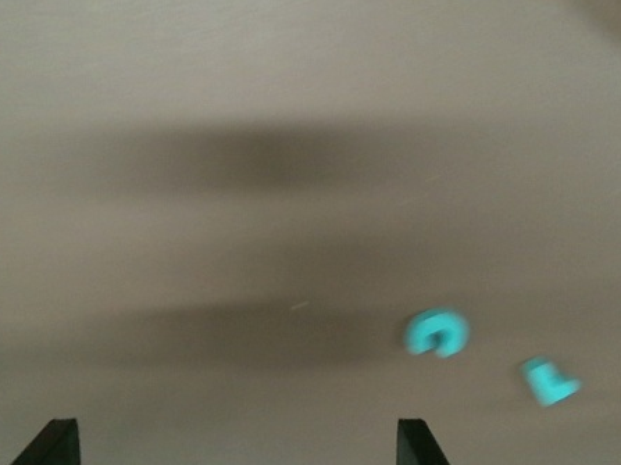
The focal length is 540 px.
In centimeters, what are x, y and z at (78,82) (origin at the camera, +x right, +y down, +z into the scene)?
(-9.7, -6.2, 21.6)

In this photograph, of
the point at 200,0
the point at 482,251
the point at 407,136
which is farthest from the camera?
the point at 482,251

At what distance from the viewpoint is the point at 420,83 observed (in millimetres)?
236

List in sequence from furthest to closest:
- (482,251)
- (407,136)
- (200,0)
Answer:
(482,251) > (407,136) > (200,0)

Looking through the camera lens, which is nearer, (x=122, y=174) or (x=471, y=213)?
(x=122, y=174)

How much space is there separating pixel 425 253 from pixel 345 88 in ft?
0.286

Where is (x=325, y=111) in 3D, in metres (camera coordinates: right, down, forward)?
(0.006, -0.052, 0.234)

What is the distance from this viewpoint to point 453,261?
26.4cm

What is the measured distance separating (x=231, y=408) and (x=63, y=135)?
155mm

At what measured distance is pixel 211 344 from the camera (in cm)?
26.1

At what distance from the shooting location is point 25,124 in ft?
0.716

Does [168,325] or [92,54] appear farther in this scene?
[168,325]

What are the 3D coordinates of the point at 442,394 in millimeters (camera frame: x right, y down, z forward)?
(69, 85, 287)

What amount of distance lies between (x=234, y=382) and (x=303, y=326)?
1.79 inches

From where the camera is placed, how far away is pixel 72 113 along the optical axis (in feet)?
0.721

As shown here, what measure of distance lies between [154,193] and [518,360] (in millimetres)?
202

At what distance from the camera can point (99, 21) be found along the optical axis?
21.1 cm

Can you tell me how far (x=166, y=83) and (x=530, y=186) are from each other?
17.2cm

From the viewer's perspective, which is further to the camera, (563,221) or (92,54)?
(563,221)

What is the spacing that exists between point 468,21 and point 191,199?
14.2cm

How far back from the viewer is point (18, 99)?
0.215m

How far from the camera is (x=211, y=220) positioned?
242 millimetres

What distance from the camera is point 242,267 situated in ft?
0.823
